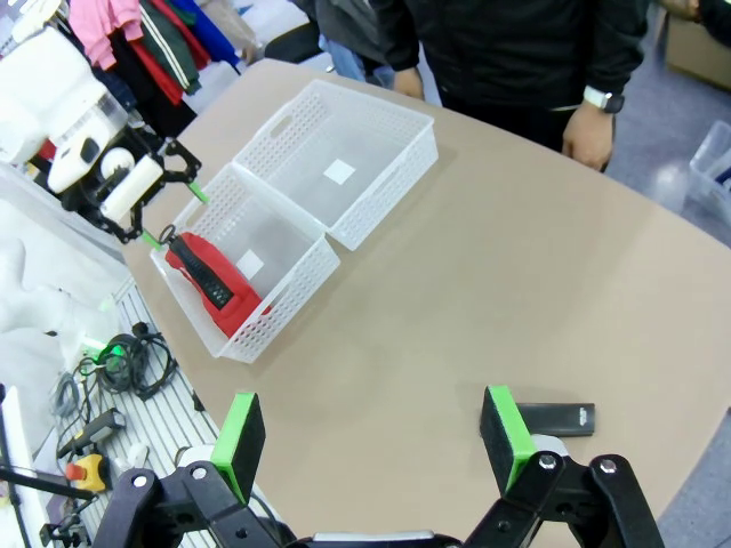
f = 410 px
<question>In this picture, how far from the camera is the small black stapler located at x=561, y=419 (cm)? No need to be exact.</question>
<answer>It's roughly 35 centimetres from the lens.</answer>
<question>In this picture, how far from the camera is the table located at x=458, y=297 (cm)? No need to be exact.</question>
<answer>It's roughly 49 centimetres from the lens.</answer>
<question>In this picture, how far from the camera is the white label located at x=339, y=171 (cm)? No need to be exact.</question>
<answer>It's roughly 66 centimetres from the lens.</answer>
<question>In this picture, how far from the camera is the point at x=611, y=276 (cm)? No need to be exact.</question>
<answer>It's roughly 42 centimetres from the lens.</answer>
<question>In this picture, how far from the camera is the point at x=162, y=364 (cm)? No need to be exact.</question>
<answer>It's roughly 82 centimetres from the lens.</answer>
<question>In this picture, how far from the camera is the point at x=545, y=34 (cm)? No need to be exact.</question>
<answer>It's roughly 51 centimetres from the lens.</answer>
